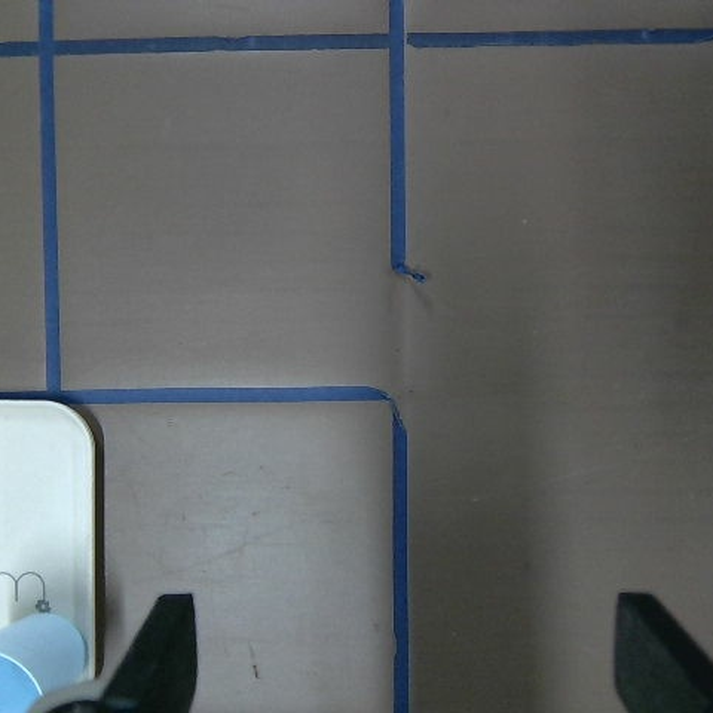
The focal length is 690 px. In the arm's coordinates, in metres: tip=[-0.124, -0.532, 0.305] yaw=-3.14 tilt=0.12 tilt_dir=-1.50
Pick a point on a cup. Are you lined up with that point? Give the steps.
Cup: pixel (33, 657)
Spot straight below the gripper: (385, 446)
Gap right in the picture ≈ -0.216 m
Gap up in the picture ≈ -0.117 m
Picture right, in the arm's axes = (cos(yaw), sin(yaw)) = (cos(-3.14), sin(-3.14)) = (-1.000, -0.002)
Picture up, in the arm's axes = (-sin(yaw), cos(yaw)) = (0.002, -1.000)
Move = gap right × picture right + gap up × picture up = -0.216 × (-1.000, -0.002) + (-0.117) × (0.002, -1.000) = (0.216, 0.117) m
Target = tip + move = (-0.124, -0.532) + (0.216, 0.117) = (0.092, -0.415) m
Length of the move = √(0.216² + 0.117²) = 0.246 m
Lined up (within 0.02 m)? 0.246 ≥ 0.02, so no
